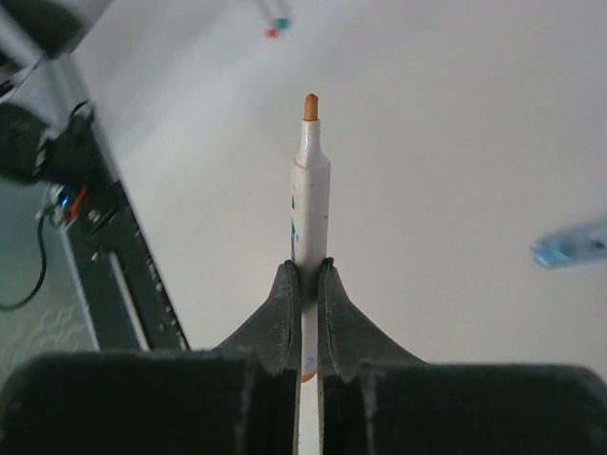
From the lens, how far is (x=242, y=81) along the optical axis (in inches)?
18.82

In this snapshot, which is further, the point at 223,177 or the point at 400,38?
the point at 223,177

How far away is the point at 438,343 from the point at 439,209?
10.7cm

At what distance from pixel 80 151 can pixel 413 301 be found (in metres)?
0.489

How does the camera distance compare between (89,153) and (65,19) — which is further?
(89,153)

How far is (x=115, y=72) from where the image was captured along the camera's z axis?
0.615 m

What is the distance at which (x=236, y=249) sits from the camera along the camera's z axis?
434mm

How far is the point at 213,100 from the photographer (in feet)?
1.623

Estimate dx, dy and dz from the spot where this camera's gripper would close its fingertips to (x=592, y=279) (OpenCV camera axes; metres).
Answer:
(0.196, 0.019, 0.123)

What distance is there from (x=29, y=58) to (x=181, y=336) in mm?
292

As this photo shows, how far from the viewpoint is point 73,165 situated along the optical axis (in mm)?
552

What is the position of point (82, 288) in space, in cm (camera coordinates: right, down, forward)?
(-29.3, 8.1, 54.7)

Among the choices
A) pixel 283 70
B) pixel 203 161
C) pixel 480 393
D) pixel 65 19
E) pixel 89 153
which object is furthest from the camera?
pixel 89 153

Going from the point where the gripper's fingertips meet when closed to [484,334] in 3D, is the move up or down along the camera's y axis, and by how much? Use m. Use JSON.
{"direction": "down", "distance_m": 0.063}

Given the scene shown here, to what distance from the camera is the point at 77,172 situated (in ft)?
1.831

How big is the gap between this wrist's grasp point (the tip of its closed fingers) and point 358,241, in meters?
0.222

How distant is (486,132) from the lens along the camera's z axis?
1.074 ft

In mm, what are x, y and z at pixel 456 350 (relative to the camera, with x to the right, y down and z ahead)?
(117, 94, 308)

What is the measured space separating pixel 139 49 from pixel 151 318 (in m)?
0.386

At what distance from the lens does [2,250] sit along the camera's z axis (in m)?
0.674

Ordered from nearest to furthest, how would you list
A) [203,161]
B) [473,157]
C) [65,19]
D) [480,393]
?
[480,393], [65,19], [473,157], [203,161]

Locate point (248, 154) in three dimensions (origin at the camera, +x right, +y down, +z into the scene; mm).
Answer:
(-61, -81, 452)

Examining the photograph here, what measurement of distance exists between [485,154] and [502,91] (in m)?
0.055

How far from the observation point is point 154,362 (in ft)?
0.114

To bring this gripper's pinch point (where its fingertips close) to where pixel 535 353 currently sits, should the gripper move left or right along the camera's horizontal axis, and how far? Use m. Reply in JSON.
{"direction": "right", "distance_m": 0.161}

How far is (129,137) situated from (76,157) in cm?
7.4

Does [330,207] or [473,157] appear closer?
[473,157]
